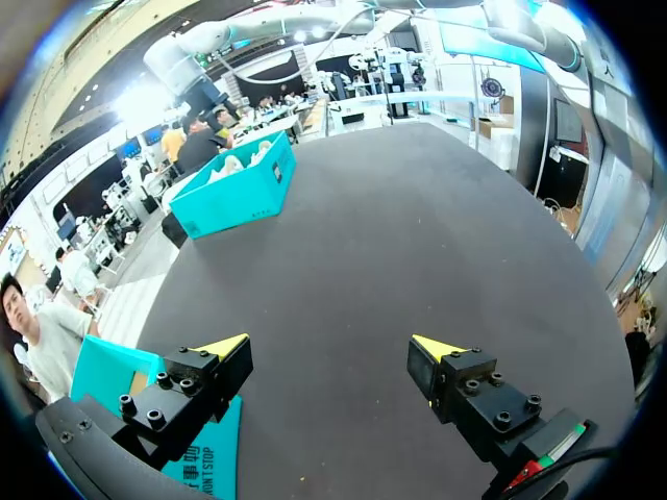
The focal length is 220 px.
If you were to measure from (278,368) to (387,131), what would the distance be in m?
0.971

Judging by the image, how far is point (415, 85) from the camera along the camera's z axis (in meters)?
3.649

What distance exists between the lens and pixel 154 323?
0.361 meters

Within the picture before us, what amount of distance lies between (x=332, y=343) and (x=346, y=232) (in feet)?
0.708

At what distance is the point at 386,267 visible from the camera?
1.098 feet

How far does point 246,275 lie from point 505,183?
2.134 ft

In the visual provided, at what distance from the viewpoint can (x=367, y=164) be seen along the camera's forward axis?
62.0cm

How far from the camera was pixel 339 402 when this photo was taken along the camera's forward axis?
21.0 centimetres

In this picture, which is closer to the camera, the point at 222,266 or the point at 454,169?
the point at 222,266

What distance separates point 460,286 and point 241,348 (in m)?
0.290

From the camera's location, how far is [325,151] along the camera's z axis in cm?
79.1

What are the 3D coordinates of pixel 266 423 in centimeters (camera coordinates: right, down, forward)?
(-7.9, 20.4, 20.2)

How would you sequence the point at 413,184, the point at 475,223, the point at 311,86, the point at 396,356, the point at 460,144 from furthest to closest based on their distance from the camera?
the point at 311,86 > the point at 460,144 > the point at 413,184 > the point at 475,223 > the point at 396,356

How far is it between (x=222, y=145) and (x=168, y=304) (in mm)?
1776

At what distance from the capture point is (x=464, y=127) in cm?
295.6

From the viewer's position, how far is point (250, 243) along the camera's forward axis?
0.469 meters

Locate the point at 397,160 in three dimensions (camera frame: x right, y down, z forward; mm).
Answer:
(199, -283, 597)

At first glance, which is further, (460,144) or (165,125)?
(165,125)

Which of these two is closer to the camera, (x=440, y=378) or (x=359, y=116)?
(x=440, y=378)

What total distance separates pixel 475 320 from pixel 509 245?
0.564 ft

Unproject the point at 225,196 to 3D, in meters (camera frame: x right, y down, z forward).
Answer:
(-0.254, -0.142, 0.475)

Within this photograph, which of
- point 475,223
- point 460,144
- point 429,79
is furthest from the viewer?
point 429,79

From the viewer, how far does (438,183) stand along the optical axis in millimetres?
466
